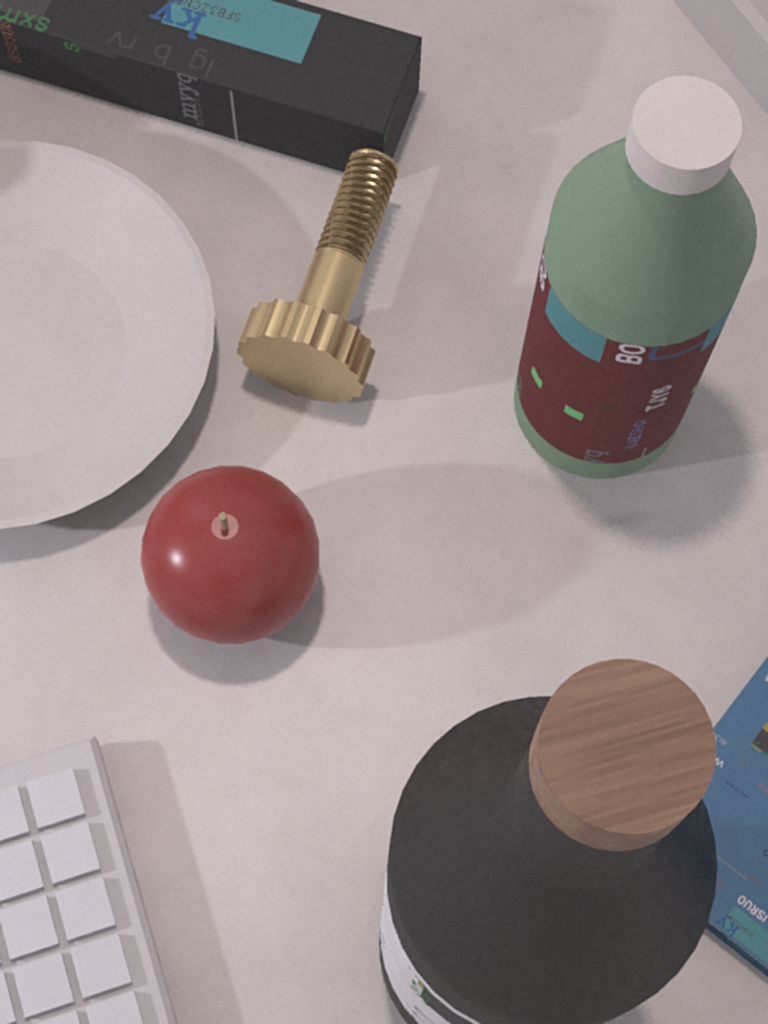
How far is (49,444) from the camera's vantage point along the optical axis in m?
0.626

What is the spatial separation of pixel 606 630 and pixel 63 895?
0.208 m

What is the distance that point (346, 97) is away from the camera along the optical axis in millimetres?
641

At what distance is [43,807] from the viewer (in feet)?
1.857

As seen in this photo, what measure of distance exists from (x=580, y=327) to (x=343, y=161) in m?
0.174

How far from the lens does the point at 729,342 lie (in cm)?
64.9

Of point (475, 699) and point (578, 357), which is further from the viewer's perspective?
point (475, 699)

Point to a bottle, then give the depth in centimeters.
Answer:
(553, 855), 31.9 centimeters

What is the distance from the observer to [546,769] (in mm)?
286

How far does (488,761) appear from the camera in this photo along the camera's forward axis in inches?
14.41

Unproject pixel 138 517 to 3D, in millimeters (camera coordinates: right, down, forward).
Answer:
(-89, 2, 621)

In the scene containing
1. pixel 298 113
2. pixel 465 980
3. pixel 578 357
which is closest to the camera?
pixel 465 980

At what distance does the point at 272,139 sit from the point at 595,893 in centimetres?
40.3

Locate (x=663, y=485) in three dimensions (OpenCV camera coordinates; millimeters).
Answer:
(103, -10, 628)

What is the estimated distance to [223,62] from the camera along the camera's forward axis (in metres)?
0.646

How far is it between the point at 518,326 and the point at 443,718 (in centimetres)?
15.5

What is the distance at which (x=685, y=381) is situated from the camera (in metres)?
0.563
